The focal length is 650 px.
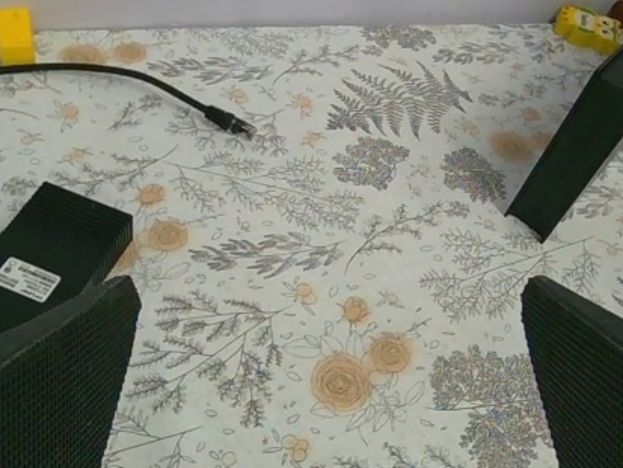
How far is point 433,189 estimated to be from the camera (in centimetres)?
53.7

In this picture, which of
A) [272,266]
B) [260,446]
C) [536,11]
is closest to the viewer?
[260,446]

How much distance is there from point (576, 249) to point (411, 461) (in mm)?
236

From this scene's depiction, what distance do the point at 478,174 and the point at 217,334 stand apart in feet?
0.880

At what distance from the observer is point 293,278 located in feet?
1.520

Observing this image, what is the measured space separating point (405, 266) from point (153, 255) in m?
0.182

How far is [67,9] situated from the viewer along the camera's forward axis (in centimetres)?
56.4

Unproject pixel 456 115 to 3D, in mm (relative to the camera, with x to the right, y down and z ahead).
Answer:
(136, -111, 598)

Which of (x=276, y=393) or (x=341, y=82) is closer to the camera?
(x=276, y=393)

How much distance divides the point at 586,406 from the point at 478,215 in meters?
0.430

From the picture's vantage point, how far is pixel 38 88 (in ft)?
1.750

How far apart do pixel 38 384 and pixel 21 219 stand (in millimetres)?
356

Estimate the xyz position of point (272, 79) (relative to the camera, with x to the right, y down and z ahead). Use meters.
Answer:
(-0.035, -0.141, 0.585)

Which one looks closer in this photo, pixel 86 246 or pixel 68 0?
pixel 86 246

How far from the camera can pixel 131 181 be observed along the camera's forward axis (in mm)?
492

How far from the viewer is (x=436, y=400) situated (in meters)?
0.426

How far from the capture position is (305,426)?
0.402m

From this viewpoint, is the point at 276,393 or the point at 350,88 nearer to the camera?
the point at 276,393

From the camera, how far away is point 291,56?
609 mm

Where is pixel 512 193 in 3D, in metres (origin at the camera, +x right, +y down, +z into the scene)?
(0.173, -0.035, 0.548)

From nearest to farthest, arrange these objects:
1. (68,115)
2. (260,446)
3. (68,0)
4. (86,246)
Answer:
(260,446) → (86,246) → (68,115) → (68,0)

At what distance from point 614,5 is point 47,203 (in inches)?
25.78

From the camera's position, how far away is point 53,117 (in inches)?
20.36
